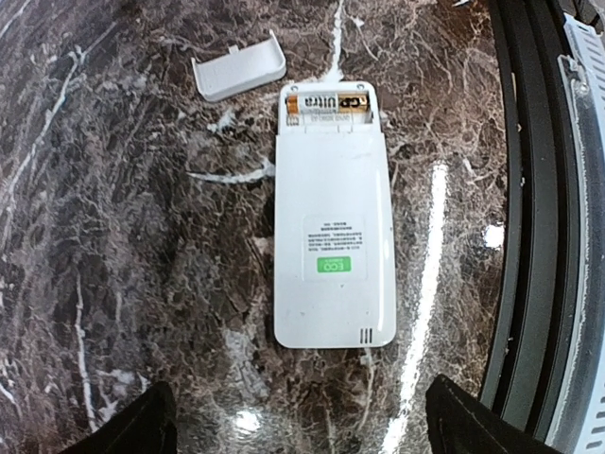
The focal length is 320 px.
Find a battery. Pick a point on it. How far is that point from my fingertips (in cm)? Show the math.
Where the fingertips would meet: pixel (302, 400), depth: about 9.2 cm
Battery: pixel (316, 103), depth: about 16.3 cm
Ahead = object depth - fingertip depth = 16.3 - 9.2 = 7.1 cm
Right of the fingertips: about 0.9 cm
Down from the fingertips: about -12.0 cm
Total distance = sqrt(ahead^2 + right^2 + down^2) = sqrt(7.1^2 + 0.9^2 + (-12.0)^2) = 14.0 cm
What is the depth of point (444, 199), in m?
0.16
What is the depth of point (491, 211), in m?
0.15
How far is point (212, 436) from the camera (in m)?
0.15
